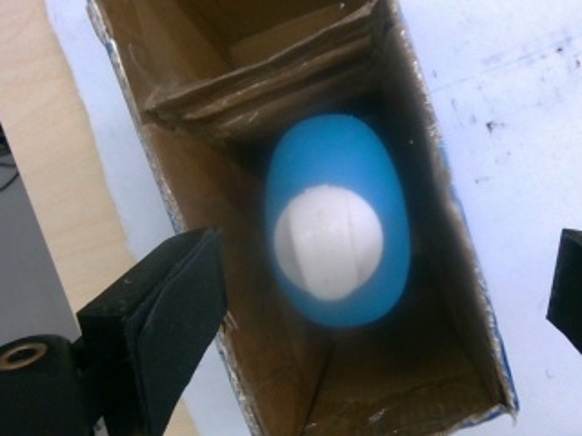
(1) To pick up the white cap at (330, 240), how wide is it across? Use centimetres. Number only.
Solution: 3.2
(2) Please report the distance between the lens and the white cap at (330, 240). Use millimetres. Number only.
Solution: 110
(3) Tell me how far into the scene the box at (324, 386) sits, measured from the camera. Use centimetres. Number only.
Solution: 23.0
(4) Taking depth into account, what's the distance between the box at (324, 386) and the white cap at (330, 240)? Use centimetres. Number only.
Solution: 15.1
